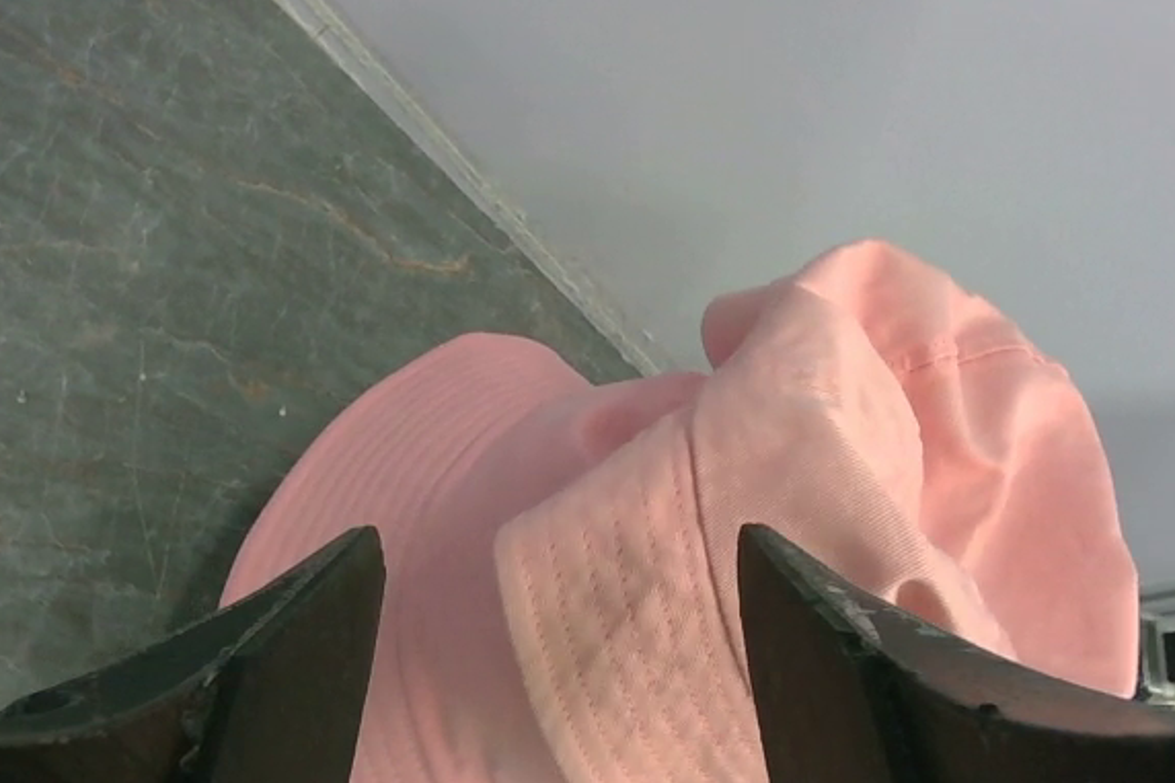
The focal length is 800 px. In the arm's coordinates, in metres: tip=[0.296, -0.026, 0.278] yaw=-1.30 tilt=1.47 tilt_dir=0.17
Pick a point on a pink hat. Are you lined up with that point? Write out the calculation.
Pink hat: at (559, 734)
Spot straight below the gripper: (37, 740)
Offset right in the image ≈ 0.047 m
Offset up in the image ≈ -0.021 m
Image right, in the arm's axes = (cos(yaw), sin(yaw)) = (cos(-1.30), sin(-1.30)) = (0.267, -0.964)
Image up, in the arm's axes = (-sin(yaw), cos(yaw)) = (0.964, 0.267)
Move = offset right * image right + offset up * image up = 0.047 * (0.267, -0.964) + (-0.021) * (0.964, 0.267) = (-0.008, -0.051) m
New position = tip + move = (0.296, -0.026) + (-0.008, -0.051) = (0.288, -0.077) m
Length of the move = sqrt((-0.008)^2 + (-0.051)^2) = 0.052 m
Lined up (within 0.02 m)? 0.052 >= 0.02, so no
